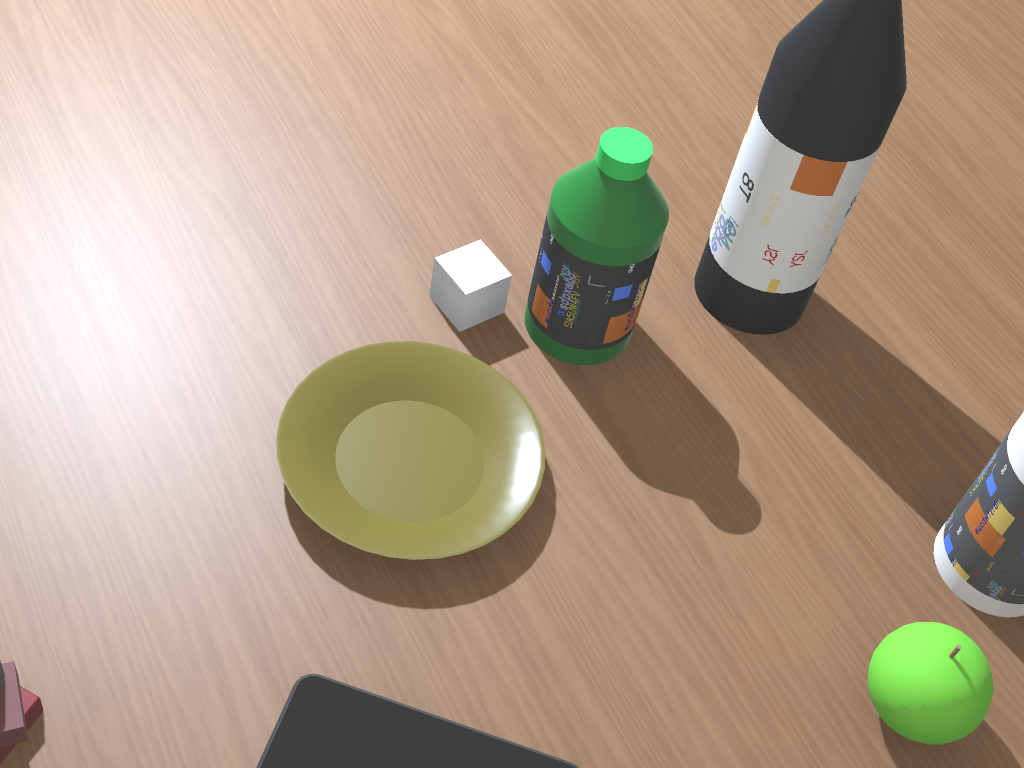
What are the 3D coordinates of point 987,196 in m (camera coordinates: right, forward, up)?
(0.352, 1.007, 0.139)

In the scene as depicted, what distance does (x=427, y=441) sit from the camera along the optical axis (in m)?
0.788

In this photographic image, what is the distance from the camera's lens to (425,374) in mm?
809

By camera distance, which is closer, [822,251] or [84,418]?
[84,418]

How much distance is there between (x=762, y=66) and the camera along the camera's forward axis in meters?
1.068

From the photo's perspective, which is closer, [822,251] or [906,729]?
[906,729]

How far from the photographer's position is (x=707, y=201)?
0.959 meters

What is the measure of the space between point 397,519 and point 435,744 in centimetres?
13.5

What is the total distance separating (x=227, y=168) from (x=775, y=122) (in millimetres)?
368

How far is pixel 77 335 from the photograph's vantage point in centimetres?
80.5

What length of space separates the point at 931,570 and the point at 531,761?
0.893 ft

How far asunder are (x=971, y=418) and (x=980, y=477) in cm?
12.5

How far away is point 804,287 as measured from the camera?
0.858 meters

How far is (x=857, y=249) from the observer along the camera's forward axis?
3.117ft

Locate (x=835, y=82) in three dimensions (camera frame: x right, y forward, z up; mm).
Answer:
(175, 736, 163)

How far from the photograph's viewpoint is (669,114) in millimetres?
1014

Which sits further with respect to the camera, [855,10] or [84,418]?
[84,418]
